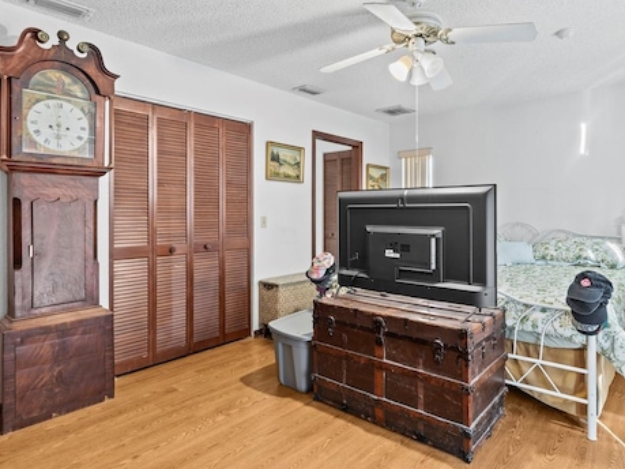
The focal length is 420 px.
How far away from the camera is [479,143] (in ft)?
15.9

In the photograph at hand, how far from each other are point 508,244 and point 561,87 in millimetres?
1651

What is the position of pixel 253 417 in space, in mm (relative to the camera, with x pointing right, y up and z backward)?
(-327, -1064, -2572)

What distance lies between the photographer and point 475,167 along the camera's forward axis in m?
4.91

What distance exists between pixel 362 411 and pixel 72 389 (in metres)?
1.71

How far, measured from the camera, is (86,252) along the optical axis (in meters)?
2.82

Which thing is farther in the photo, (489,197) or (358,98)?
(358,98)

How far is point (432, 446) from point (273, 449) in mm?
808

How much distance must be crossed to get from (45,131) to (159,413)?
178 centimetres

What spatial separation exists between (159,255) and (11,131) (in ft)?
4.43

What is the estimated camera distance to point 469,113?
4.92m

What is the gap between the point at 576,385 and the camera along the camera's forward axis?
2.21m

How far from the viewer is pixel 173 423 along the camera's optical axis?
101 inches

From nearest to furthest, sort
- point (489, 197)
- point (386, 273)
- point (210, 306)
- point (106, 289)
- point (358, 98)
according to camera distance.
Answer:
point (489, 197), point (386, 273), point (106, 289), point (210, 306), point (358, 98)

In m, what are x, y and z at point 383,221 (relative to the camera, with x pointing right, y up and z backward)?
(0.41, 0.08, -2.40)

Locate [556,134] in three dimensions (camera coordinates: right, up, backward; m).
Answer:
(2.61, 1.07, -4.23)

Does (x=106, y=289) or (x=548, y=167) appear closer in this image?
(x=106, y=289)

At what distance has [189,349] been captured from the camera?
3743 mm

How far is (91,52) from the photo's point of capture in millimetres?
2738

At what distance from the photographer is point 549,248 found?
153 inches

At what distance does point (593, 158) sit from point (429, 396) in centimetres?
333

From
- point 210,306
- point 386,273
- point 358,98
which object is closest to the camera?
point 386,273

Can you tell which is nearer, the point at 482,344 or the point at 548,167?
the point at 482,344
